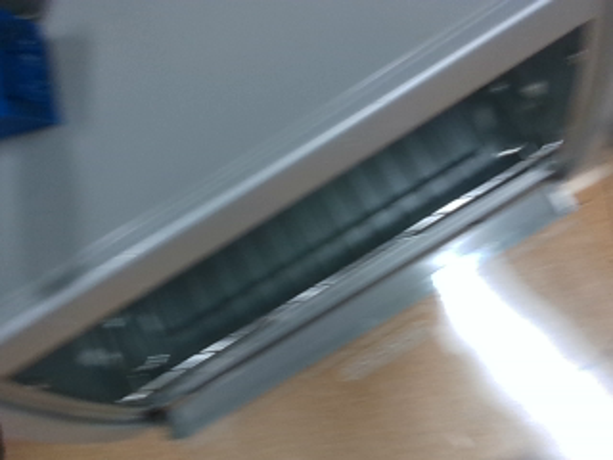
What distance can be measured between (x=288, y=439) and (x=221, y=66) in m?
0.301

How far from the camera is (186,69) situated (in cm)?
22.9

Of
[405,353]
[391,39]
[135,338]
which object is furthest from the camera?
[405,353]

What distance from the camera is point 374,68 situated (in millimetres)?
215

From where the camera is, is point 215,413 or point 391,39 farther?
point 215,413

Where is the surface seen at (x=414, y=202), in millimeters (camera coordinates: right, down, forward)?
(64, -17, 381)

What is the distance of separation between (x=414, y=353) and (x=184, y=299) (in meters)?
0.171

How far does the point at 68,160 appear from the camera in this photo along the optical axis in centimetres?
23.1

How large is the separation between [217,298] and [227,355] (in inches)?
1.70

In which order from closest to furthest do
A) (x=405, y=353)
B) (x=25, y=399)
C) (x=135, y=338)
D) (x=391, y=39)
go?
(x=391, y=39)
(x=25, y=399)
(x=135, y=338)
(x=405, y=353)

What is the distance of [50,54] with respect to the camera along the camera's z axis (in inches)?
9.60

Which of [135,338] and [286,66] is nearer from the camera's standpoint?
[286,66]

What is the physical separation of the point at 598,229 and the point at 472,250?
117mm

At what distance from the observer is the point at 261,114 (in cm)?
22.0

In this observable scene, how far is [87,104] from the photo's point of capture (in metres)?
0.235

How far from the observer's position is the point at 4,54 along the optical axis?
212mm

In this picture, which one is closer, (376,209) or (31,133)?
(31,133)

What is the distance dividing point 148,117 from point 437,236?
201mm

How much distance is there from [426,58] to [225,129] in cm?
7.9

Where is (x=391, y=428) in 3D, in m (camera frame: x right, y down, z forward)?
(0.054, 0.144, 0.424)

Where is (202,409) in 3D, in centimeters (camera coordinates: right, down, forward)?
(-7.4, 11.6, 37.9)

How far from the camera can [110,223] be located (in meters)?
0.222

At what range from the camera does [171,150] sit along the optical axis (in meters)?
0.224
